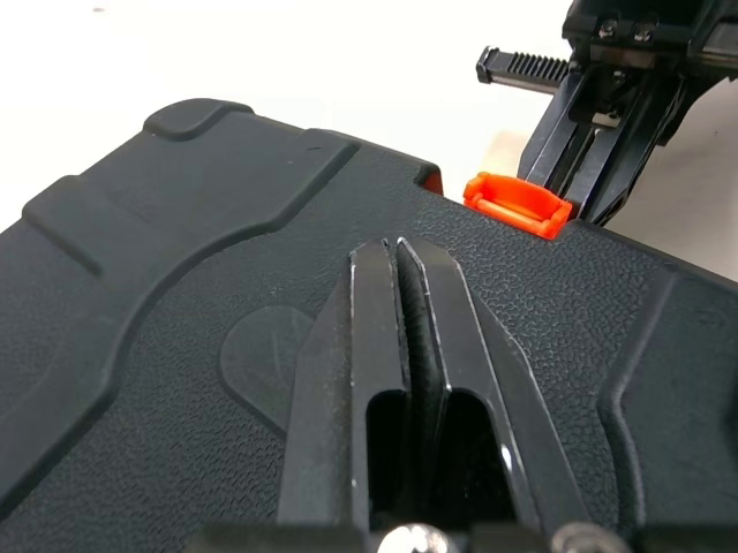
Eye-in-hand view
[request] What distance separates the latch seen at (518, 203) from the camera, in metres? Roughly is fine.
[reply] 0.13 metres
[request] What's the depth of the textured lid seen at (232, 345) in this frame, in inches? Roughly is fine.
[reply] 4 inches
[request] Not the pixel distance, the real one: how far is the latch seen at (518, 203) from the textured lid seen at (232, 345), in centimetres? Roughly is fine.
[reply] 9 centimetres
